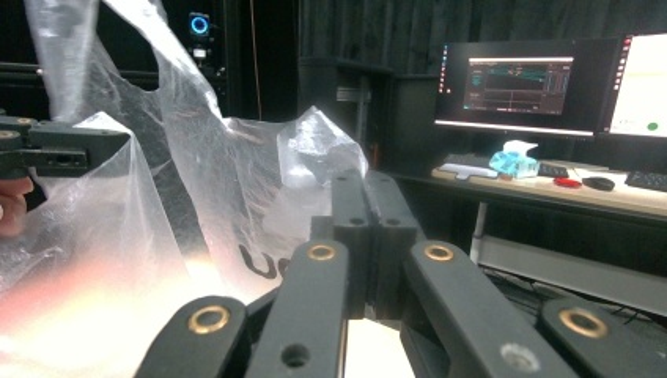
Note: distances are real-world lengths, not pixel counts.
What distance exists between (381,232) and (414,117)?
1938 millimetres

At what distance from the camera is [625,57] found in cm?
115.1

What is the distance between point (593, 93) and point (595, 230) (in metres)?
0.57

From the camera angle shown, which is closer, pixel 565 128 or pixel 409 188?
pixel 409 188

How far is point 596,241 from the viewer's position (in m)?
1.41

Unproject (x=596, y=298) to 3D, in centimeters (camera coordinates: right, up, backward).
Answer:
(106.2, -43.5, -135.9)

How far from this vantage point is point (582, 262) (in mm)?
1360

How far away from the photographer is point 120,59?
1178mm

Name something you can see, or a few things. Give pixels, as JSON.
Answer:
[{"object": "bag", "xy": [315, 145]}]

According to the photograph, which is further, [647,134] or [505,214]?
[505,214]

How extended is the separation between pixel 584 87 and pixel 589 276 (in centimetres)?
73.6

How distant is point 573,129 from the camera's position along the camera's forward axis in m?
1.27

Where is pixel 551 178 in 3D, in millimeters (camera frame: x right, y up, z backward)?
(742, 37, -1148)

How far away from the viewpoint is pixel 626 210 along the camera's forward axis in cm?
87.9

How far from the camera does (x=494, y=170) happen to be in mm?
1212

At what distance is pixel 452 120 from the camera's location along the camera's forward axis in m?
1.51

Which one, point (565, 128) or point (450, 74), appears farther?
point (450, 74)

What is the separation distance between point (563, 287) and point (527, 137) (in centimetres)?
63.9
